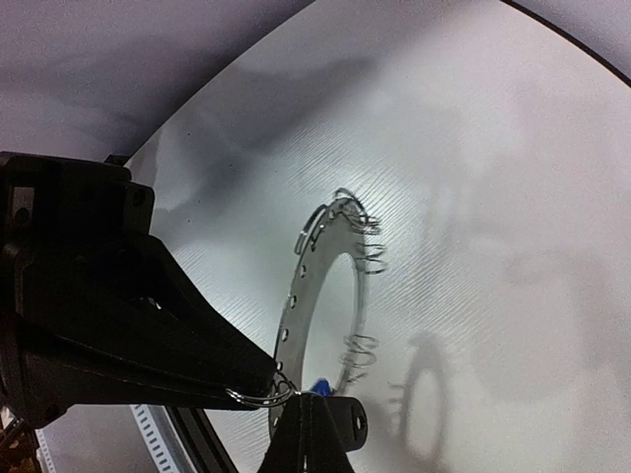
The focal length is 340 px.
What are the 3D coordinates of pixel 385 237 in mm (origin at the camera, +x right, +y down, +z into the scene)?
(83, 1, 350)

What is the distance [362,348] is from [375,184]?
0.178m

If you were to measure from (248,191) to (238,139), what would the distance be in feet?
0.308

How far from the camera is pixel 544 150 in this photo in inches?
12.01

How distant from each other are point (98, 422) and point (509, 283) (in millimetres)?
616

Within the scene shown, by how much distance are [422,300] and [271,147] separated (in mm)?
276

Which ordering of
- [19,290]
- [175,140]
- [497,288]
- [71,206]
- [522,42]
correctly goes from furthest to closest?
[175,140], [522,42], [497,288], [71,206], [19,290]

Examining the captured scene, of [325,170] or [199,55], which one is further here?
[199,55]

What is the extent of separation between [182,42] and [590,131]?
648mm

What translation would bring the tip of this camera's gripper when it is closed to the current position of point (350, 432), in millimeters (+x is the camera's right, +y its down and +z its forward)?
(15, 18, 14)

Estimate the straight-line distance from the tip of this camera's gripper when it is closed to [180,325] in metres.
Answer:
0.048

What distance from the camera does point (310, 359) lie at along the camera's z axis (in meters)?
0.341

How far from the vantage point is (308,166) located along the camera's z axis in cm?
41.3

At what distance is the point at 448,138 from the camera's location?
0.354m

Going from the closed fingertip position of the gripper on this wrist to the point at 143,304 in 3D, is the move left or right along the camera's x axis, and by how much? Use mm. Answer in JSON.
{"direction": "left", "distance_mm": 61}

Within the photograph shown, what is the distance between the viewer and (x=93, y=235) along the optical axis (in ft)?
0.382

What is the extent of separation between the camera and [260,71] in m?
0.504

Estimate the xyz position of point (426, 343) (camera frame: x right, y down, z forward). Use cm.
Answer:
(11.6, 10.3, 30.2)

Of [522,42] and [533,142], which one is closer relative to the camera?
[533,142]

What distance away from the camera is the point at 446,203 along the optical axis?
1.097 feet

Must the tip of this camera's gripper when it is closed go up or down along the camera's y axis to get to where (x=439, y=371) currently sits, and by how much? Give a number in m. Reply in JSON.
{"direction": "down", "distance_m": 0.076}

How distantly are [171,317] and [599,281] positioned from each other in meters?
0.368

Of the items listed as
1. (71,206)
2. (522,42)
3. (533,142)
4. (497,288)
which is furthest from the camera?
(522,42)

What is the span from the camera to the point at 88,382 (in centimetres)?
8.2

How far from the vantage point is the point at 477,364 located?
277 millimetres

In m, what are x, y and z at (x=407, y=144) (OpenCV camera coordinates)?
(0.117, -0.108, 0.371)

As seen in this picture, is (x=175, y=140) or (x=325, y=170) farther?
(x=175, y=140)
